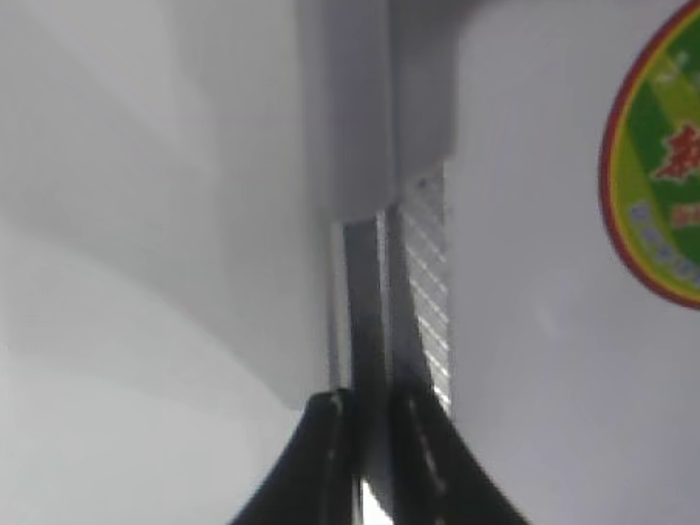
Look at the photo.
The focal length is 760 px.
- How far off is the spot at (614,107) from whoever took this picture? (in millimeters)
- Approximately 113 mm
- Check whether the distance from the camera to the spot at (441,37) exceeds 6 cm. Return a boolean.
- True
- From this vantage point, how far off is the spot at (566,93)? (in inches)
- Approximately 4.4 in
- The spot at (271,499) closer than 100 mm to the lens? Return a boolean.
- True
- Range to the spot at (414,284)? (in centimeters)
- Approximately 12.0 cm
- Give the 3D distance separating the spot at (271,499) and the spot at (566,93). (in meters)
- Approximately 0.070 m
